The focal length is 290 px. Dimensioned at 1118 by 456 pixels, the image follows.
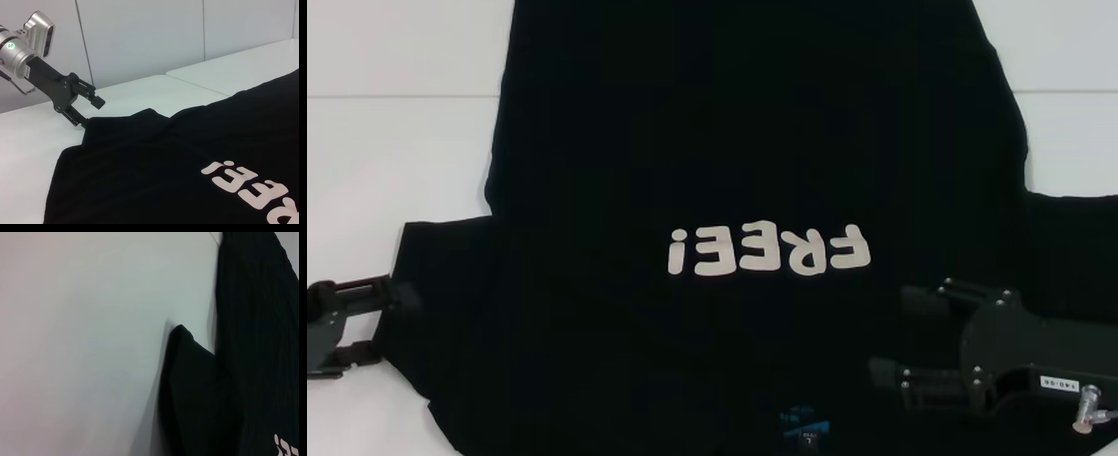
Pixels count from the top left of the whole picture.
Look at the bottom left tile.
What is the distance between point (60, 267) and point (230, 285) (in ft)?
0.818

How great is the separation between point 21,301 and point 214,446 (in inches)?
7.87

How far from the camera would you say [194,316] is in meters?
0.286

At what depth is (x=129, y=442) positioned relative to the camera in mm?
185

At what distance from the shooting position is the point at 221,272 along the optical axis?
355 millimetres

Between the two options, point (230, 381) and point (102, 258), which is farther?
point (230, 381)

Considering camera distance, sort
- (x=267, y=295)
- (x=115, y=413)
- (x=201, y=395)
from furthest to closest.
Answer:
(x=267, y=295), (x=201, y=395), (x=115, y=413)

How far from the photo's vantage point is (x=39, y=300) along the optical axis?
157mm

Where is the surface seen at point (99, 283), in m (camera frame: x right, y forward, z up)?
(-0.034, 0.195, 0.040)

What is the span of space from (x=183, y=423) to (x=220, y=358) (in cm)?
9.9

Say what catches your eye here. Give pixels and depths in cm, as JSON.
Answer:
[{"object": "sleeve", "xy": [192, 386], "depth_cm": 25.3}]

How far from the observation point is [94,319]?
0.184 meters

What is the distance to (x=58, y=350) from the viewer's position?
6.25 inches

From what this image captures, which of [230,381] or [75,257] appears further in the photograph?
[230,381]

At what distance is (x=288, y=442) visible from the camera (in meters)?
0.403

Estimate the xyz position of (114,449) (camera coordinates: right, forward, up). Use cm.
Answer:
(-2.1, 17.4, -6.3)

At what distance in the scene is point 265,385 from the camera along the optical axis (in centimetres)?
38.3

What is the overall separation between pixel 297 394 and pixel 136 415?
0.387 metres
